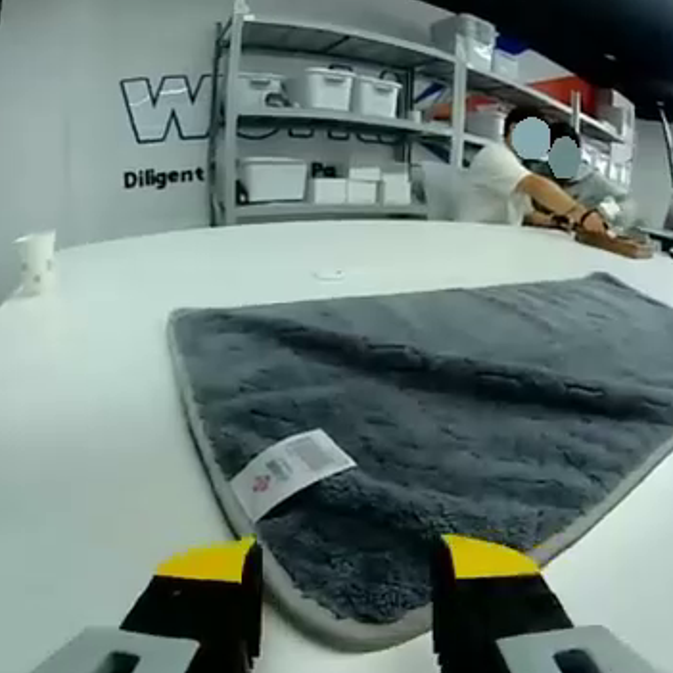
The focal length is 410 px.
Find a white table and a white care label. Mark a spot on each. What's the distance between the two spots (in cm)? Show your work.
White table: pixel (29, 463), depth: about 17.5 cm
White care label: pixel (290, 468), depth: about 17.4 cm
Difference across the image: about 15.5 cm
Depth difference = 17.5 - 17.4 = 0.1 cm
Straight-line distance = sqrt(difference across the image^2 + depth difference^2) = sqrt(15.5^2 + 0.1^2) = 15.5 cm
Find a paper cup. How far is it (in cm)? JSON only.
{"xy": [35, 259], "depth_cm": 43.4}
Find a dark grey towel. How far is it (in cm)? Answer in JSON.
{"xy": [468, 382], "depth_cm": 25.4}
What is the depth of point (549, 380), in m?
0.25
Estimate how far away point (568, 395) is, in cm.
23.5
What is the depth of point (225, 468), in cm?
18.3
